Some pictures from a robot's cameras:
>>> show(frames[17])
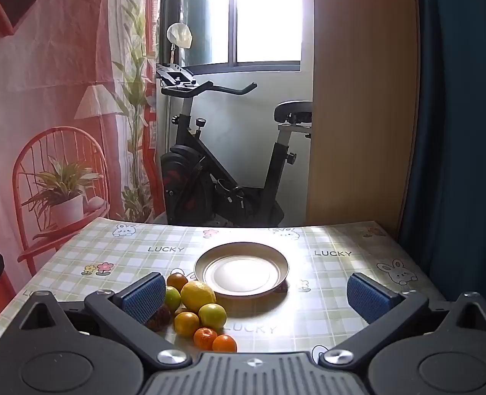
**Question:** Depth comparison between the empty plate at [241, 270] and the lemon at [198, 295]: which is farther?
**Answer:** empty plate

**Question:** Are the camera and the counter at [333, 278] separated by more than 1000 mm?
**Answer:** No.

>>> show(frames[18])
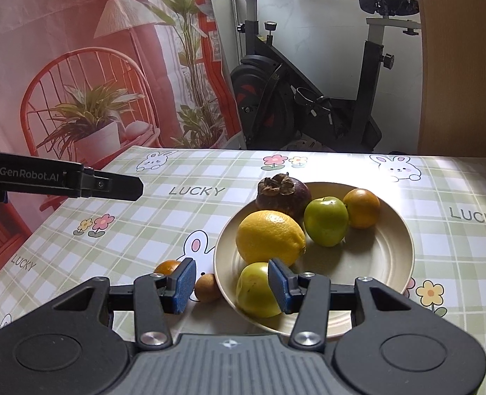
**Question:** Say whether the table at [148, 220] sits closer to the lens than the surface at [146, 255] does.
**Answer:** No.

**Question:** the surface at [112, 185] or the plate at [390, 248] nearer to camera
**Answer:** surface at [112, 185]

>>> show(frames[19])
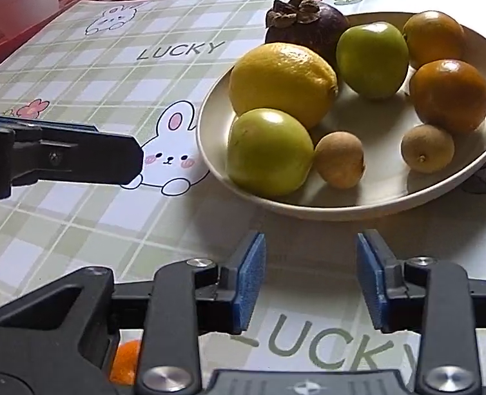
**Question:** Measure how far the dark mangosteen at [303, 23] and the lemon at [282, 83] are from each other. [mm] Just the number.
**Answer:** 59

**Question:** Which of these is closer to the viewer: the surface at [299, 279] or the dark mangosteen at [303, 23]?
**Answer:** surface at [299, 279]

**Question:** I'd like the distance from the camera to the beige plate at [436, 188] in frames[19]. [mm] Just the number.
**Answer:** 196

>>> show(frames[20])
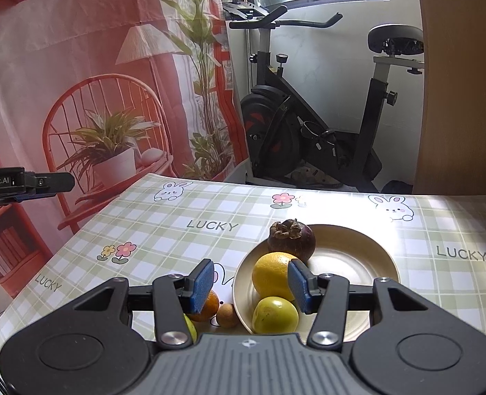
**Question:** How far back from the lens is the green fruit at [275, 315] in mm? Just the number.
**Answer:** 214

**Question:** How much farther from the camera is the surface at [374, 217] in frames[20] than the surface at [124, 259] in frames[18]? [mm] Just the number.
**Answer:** 71

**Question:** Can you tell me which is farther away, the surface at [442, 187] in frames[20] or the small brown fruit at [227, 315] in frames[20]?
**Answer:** surface at [442, 187] in frames[20]

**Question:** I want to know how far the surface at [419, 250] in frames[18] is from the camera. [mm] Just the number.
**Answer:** 217

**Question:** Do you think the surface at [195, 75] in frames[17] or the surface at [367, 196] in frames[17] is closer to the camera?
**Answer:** surface at [367, 196] in frames[17]

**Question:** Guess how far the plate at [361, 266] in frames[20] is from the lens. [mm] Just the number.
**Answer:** 284

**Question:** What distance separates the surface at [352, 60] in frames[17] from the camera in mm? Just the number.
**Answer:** 672

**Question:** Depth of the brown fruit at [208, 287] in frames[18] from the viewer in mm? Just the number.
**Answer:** 219

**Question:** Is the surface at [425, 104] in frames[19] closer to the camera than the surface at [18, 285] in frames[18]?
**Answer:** Yes.

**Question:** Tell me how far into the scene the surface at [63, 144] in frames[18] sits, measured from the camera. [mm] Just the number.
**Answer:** 560

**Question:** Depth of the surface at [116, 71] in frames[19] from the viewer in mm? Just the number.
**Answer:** 432

